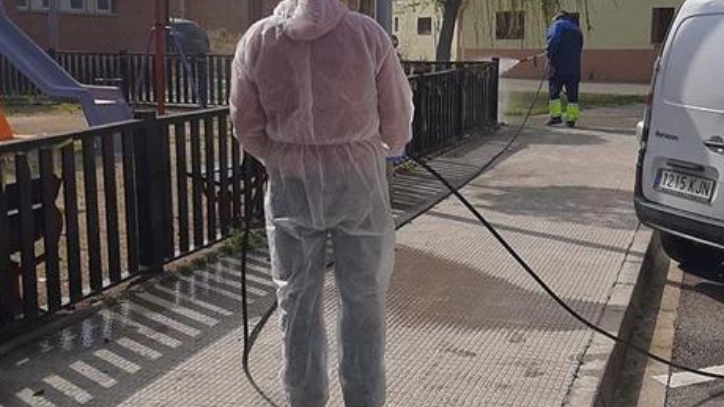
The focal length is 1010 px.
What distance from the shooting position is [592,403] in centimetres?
446

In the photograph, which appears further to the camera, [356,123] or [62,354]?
[62,354]

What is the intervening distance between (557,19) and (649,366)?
10.8 meters

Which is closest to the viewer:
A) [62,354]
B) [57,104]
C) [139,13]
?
[62,354]

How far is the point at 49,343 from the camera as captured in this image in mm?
5156

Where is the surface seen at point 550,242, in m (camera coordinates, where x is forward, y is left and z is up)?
(7.70, -1.44, -0.30)

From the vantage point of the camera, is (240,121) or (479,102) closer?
(240,121)

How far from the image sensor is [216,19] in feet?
148

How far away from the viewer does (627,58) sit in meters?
32.2

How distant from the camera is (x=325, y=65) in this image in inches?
147

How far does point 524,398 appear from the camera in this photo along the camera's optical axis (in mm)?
4515

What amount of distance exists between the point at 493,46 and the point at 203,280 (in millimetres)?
27430

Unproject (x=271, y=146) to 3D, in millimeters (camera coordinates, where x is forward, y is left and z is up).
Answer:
(3887, 346, 217)

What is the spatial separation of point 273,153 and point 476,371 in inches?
65.0

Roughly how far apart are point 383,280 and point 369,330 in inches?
8.1

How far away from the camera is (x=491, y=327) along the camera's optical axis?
18.3ft

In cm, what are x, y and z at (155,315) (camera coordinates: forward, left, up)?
(563, 114, -62)

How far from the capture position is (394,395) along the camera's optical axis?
14.8ft

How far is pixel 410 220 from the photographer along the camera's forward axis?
8.41 meters

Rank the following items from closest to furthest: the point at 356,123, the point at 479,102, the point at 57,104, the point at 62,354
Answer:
the point at 356,123
the point at 62,354
the point at 479,102
the point at 57,104

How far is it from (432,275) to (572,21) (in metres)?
9.88

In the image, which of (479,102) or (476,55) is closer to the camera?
(479,102)

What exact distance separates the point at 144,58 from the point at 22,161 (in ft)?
47.7
